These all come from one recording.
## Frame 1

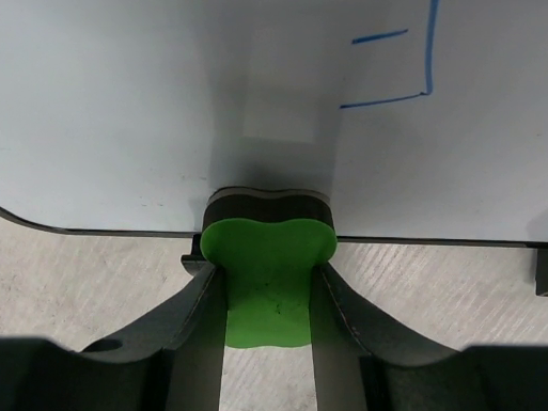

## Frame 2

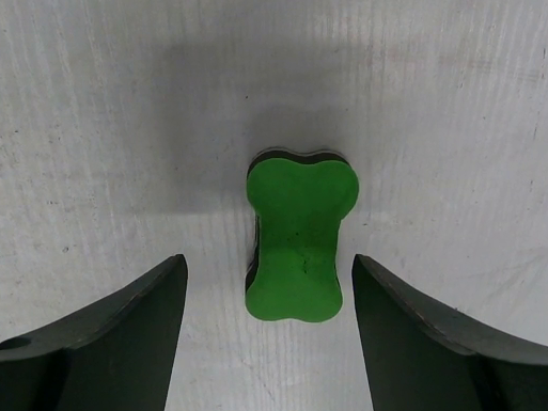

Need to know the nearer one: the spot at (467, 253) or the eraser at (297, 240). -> eraser at (297, 240)
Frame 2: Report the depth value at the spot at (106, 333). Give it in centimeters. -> 7.8
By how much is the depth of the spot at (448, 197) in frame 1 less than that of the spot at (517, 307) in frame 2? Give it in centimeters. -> 5.2
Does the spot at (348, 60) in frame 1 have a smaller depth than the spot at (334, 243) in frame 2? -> Yes.
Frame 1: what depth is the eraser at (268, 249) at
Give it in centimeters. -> 13.4
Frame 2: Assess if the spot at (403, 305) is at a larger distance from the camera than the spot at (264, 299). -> No.
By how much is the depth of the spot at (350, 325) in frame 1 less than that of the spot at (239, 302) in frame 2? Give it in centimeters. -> 10.9
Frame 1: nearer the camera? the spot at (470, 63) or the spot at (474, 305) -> spot at (470, 63)
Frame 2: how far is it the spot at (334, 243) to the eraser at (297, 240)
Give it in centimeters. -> 1.5
